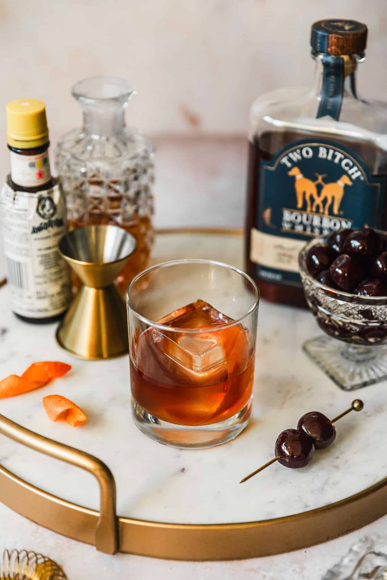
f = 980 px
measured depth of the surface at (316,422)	0.613 meters
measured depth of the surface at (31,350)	0.708 meters
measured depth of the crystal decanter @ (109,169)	0.729 meters
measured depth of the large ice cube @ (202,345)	0.606 meters
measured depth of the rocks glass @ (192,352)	0.605 meters
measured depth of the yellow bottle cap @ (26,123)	0.655 meters
